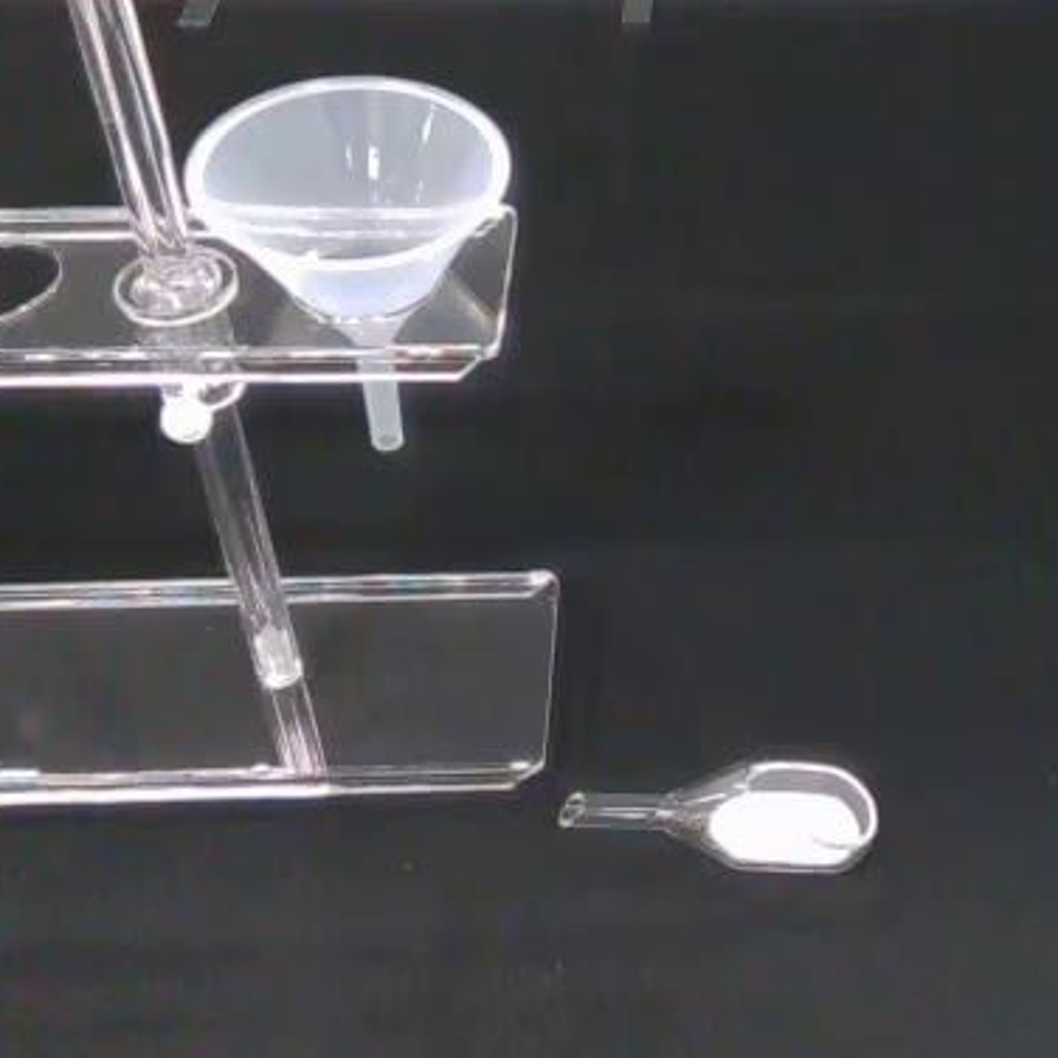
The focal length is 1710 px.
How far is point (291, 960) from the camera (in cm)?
54.8
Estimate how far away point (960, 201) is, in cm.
88.0
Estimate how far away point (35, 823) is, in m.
0.588
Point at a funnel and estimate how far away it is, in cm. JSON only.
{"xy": [355, 201], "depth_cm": 51.4}
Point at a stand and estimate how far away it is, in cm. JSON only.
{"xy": [12, 676], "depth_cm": 63.6}
